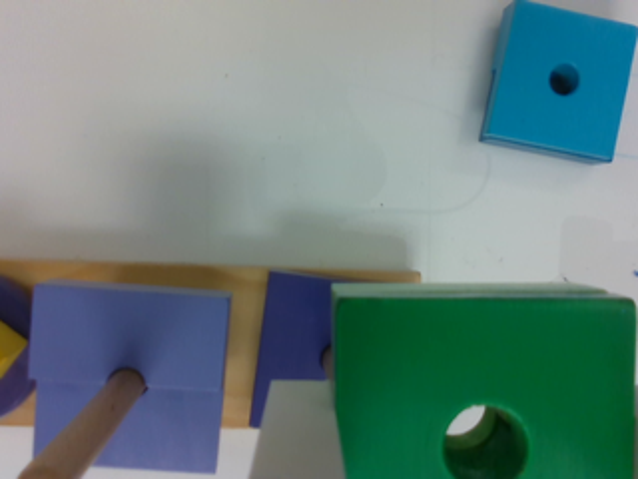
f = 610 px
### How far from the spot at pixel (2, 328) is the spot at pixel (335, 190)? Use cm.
17.9 cm

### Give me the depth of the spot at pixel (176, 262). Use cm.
33.2 cm

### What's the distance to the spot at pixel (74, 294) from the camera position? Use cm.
24.6 cm

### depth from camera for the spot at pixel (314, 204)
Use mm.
339 mm

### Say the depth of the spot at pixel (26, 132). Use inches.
12.9 in

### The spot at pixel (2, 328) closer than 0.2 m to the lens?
No

